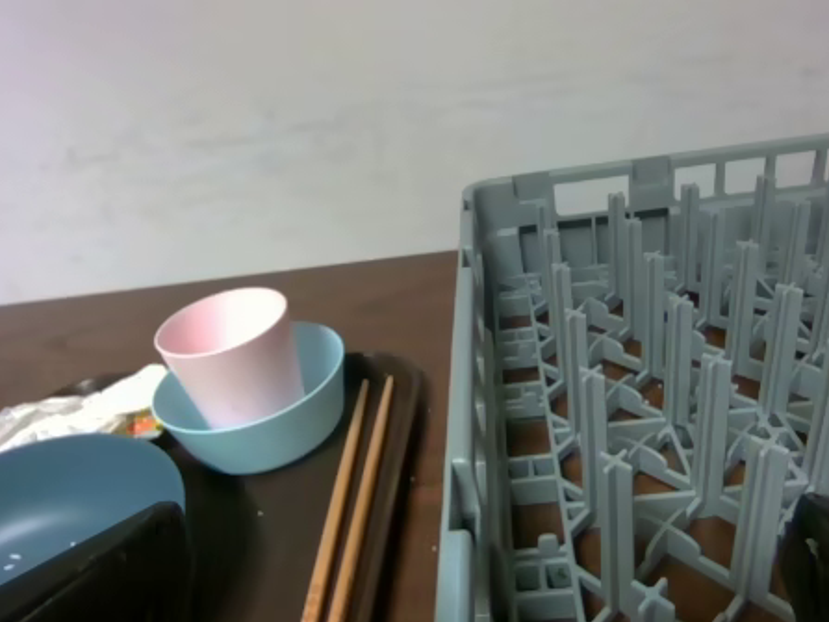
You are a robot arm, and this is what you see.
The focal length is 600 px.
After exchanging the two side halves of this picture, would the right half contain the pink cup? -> yes
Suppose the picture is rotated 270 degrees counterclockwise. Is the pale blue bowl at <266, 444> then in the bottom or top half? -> top
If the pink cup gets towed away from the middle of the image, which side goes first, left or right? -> left
